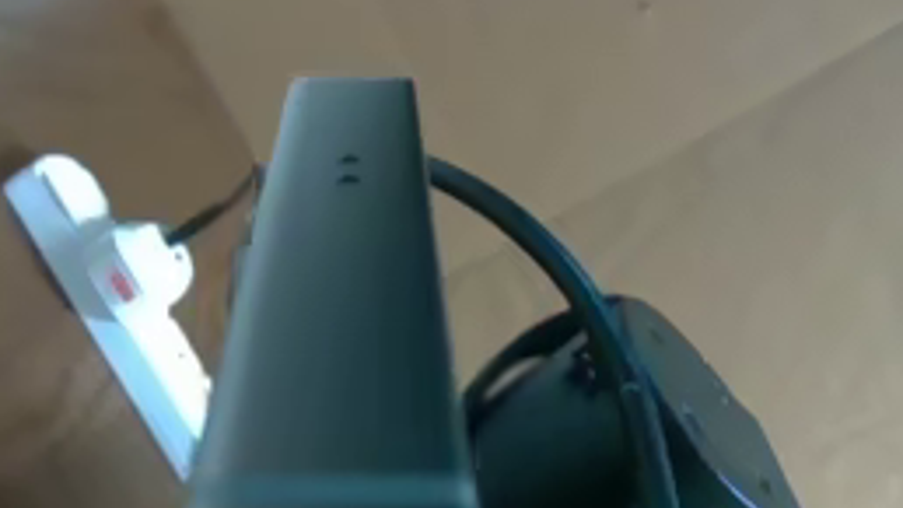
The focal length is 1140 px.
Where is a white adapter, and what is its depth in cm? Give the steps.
Location: (120, 268)
Opposite edges: (87, 331), (191, 266)
Size in pixels = sqrt((191 - 87)^2 + (331 - 266)^2) = 123 px
Actual size: about 7.0 cm
Distance = focal length * actual size / size in pixels = 1140 * 7.0 / 123 = 64.9 cm
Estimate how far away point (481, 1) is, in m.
0.988
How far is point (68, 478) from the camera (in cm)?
56.5
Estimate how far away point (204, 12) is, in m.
1.049
